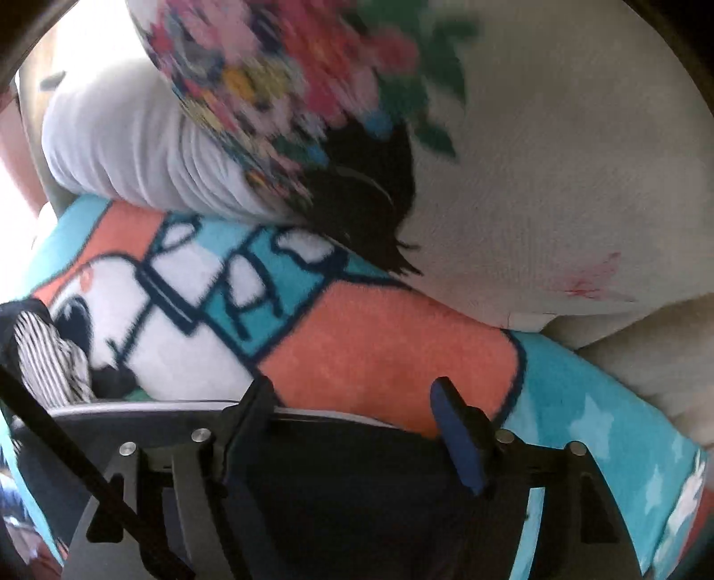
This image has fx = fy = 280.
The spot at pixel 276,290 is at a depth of 6 inches.
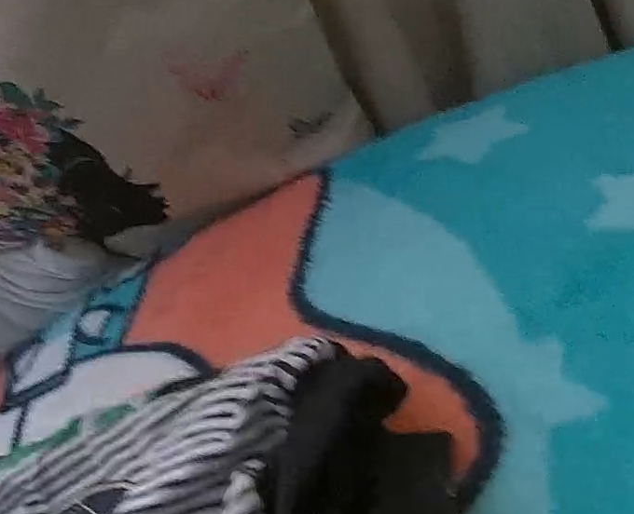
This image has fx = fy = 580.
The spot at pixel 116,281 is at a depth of 15 inches.
